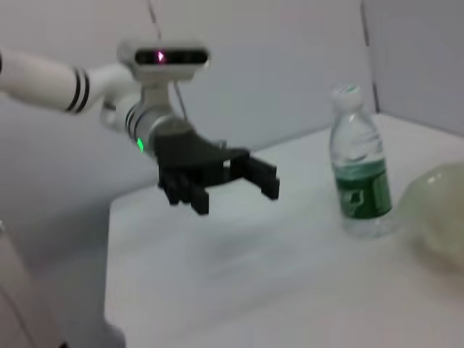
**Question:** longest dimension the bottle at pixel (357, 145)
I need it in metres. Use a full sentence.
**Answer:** At full length, the bottle at pixel (357, 145) measures close to 0.179 metres.

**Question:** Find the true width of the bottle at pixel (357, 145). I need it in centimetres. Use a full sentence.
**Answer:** Measured across, the bottle at pixel (357, 145) comes to 5.8 centimetres.

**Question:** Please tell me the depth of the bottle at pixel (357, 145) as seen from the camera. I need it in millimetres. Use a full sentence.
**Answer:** From the viewpoint of this photo, the bottle at pixel (357, 145) is 485 millimetres away.

